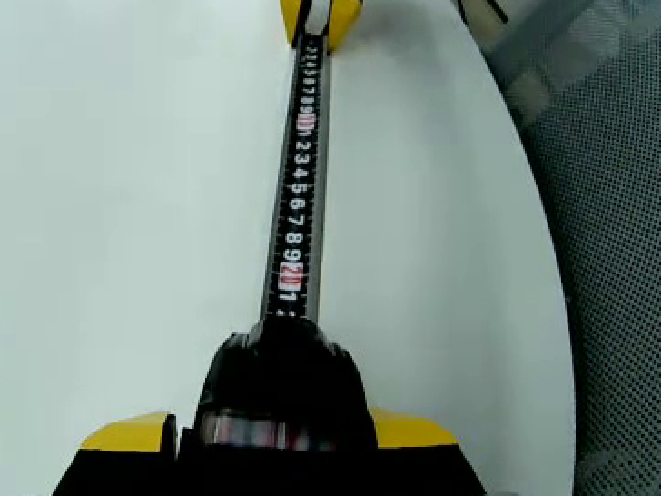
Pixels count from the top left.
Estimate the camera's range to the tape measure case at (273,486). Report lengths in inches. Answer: approximately 2.8 in
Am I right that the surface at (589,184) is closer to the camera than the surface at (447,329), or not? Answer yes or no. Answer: no
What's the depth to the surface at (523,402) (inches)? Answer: approximately 7.0 in
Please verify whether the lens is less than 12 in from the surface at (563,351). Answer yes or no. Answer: yes
